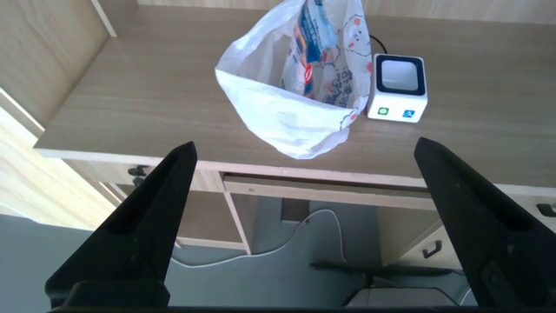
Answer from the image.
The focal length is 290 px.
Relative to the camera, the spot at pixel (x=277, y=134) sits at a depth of 0.457 m.
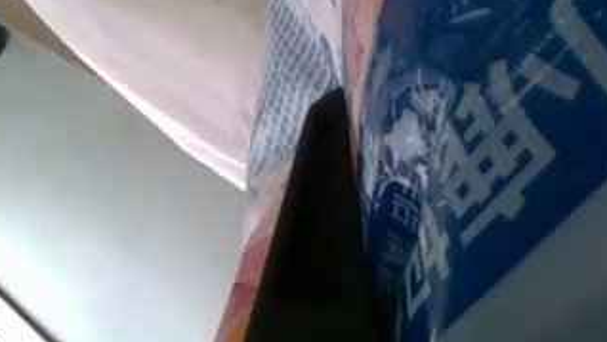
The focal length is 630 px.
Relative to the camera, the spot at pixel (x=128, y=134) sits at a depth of 1.803 m.
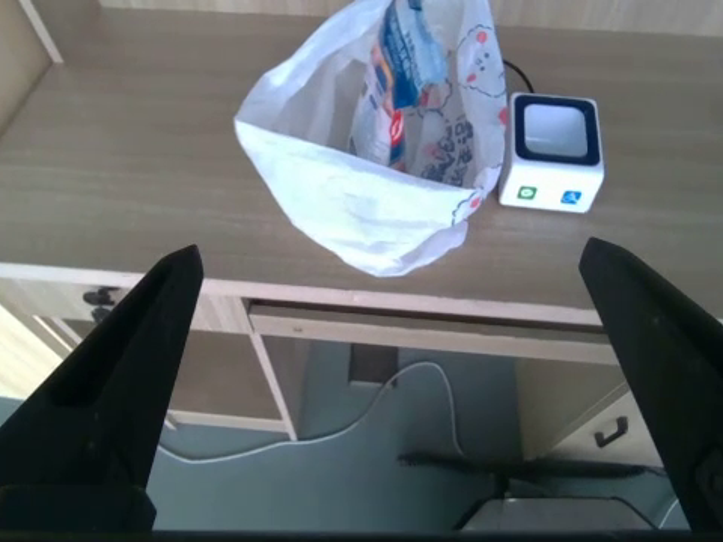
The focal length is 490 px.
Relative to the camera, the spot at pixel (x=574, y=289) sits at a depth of 0.495 m.
